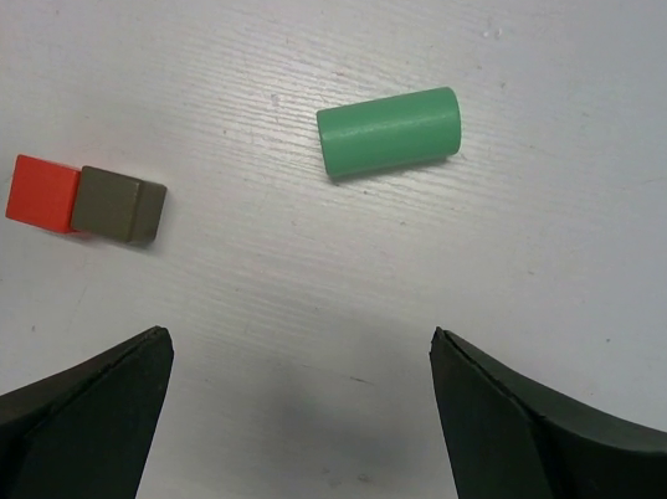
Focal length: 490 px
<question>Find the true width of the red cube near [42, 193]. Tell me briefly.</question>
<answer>Best guess: 3.0 centimeters.</answer>
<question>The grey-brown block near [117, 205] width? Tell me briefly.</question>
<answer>Somewhere near 3.7 centimeters.</answer>
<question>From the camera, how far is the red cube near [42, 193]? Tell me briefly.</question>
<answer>About 21.6 centimeters.</answer>
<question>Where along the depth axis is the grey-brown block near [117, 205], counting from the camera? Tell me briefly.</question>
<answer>About 21.5 centimeters.</answer>
